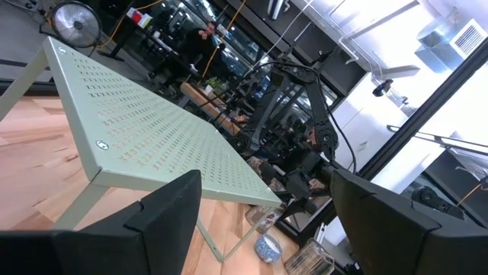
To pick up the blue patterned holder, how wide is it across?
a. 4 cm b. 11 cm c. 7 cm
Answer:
c. 7 cm
